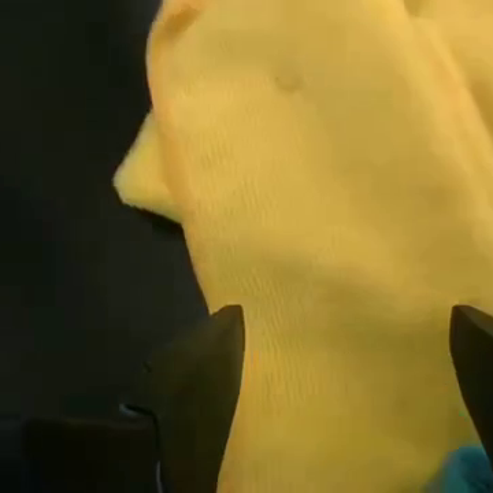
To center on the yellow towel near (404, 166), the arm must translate right.
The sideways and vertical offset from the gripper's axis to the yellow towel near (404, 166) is 2cm to the right and 3cm up.
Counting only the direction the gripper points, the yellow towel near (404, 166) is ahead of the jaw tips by 4cm.
